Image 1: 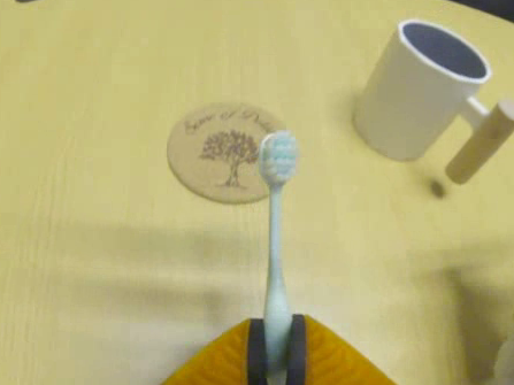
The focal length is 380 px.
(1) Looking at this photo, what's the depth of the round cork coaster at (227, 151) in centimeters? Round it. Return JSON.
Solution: {"answer_cm": 28}
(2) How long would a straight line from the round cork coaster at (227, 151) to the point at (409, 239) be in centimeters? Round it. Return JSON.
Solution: {"answer_cm": 16}
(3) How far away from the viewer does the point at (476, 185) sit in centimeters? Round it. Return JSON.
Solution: {"answer_cm": 30}
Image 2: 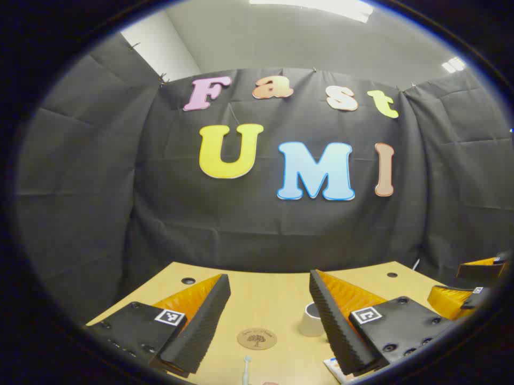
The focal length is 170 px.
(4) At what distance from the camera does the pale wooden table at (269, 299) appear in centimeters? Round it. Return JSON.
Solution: {"answer_cm": 48}
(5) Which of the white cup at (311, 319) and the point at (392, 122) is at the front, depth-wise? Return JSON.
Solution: {"answer": "white cup at (311, 319)"}
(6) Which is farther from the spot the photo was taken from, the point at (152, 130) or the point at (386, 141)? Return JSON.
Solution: {"answer": "point at (152, 130)"}
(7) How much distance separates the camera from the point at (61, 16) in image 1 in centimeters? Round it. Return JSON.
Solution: {"answer_cm": 36}
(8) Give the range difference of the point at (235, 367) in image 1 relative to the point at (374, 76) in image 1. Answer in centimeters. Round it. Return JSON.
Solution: {"answer_cm": -17}
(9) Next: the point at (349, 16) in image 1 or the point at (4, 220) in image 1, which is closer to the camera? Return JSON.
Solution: {"answer": "point at (4, 220) in image 1"}
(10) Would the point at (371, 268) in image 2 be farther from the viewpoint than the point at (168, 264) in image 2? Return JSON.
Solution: {"answer": false}
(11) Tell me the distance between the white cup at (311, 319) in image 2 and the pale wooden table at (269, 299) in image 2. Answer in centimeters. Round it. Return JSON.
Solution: {"answer_cm": 25}
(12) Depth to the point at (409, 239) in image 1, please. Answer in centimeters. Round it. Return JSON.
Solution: {"answer_cm": 26}
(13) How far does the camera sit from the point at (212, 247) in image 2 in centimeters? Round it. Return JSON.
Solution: {"answer_cm": 83}
